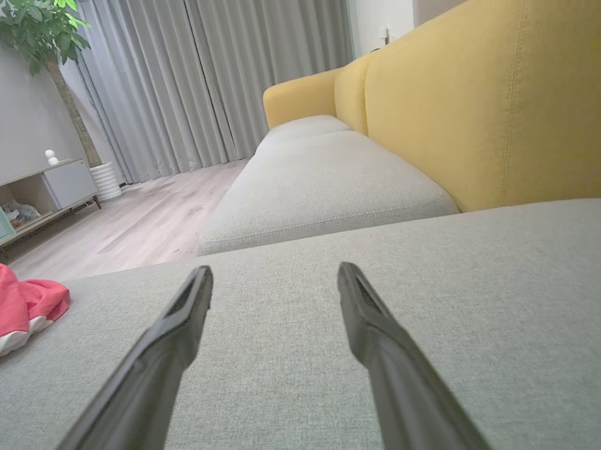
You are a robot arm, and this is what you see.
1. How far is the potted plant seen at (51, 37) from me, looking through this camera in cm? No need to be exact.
The potted plant seen at (51, 37) sits about 256cm away.
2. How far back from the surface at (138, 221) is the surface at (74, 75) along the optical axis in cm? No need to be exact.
111cm farther.
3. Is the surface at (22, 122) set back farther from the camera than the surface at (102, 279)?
yep
